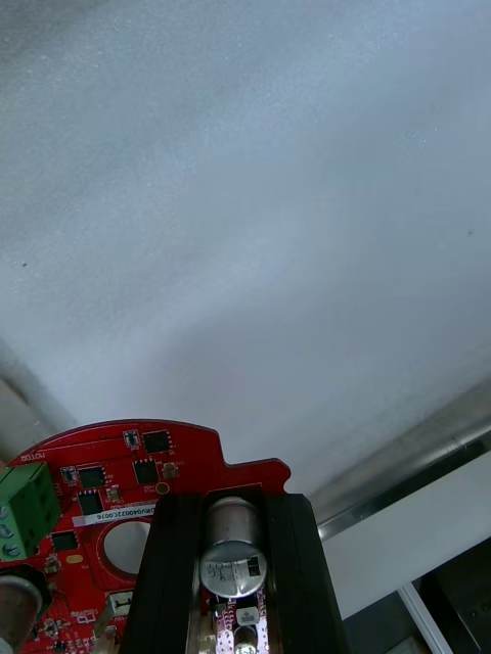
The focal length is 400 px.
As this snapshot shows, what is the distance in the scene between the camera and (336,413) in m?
0.20

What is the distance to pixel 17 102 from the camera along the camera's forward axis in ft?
0.46

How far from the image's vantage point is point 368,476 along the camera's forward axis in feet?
0.72

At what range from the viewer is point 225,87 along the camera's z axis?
0.15 m

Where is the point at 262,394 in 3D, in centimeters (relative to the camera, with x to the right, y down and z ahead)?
(1.3, 3.7, 19.3)

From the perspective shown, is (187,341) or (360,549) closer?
(187,341)

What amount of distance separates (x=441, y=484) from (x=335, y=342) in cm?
12.8

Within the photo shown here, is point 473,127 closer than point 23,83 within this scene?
No

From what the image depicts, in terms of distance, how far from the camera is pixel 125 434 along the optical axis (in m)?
0.10

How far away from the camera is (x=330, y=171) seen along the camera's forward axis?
0.540ft

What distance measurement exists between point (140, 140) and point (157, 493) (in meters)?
0.12

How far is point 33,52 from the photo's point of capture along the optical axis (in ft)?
0.45

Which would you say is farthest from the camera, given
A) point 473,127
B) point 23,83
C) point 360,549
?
point 360,549

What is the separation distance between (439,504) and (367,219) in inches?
7.31

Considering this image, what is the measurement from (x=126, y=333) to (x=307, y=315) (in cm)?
8.1

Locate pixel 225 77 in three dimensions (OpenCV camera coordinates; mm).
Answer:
(-4, -89, 148)

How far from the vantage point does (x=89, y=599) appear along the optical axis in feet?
0.36

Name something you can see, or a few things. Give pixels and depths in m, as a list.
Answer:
- tray (410, 459): 0.220 m
- circuit board (101, 480): 0.103 m
